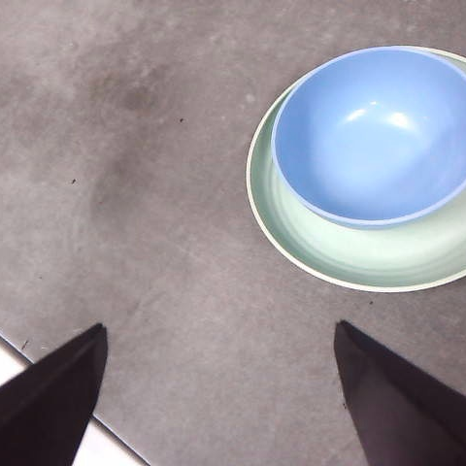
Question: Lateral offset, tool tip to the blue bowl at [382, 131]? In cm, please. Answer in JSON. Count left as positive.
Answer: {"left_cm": -13.1}

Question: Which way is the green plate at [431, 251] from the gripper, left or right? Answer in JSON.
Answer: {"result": "right"}

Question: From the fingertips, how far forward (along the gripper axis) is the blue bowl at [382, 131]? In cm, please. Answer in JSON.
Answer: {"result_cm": 25.7}

